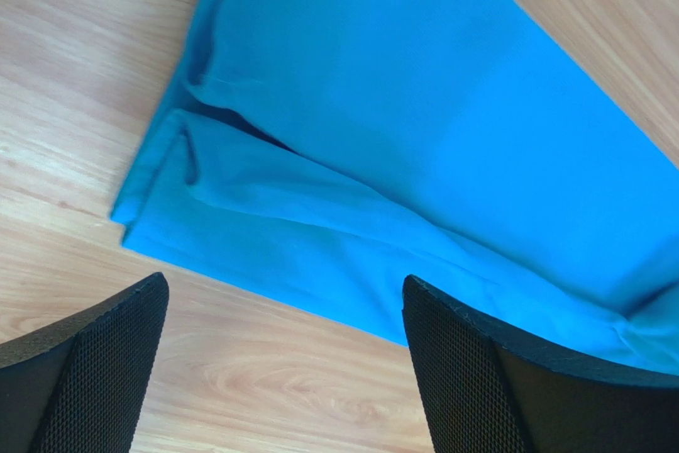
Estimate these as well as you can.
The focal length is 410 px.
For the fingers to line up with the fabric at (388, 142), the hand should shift 5.8 cm right.
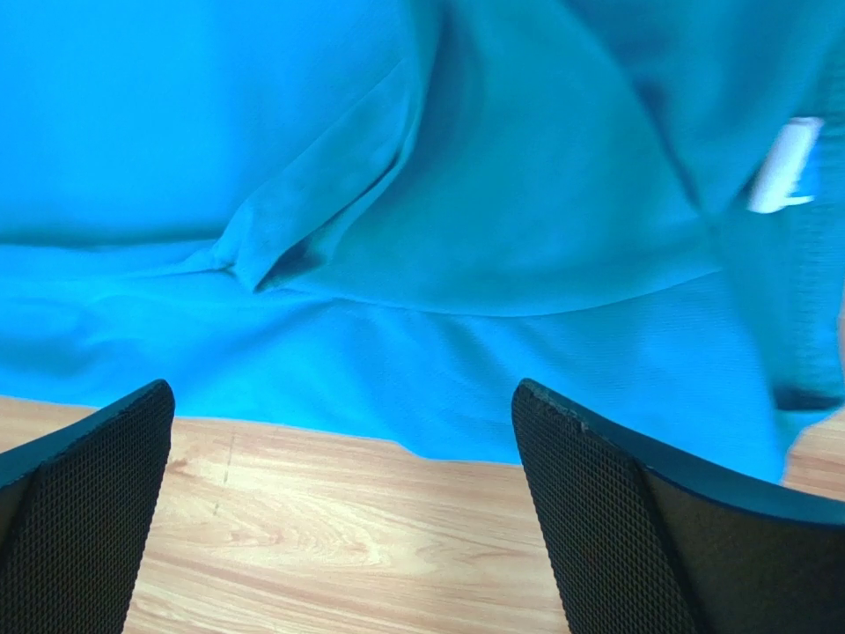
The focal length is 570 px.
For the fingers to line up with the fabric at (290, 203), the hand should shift 2.2 cm left.
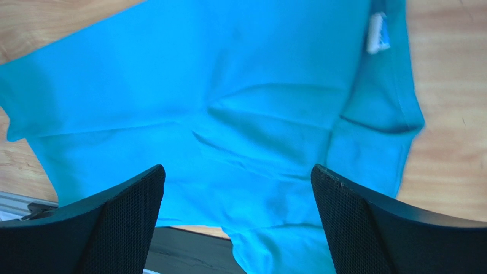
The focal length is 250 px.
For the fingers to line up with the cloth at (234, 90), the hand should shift 0.6 cm left.
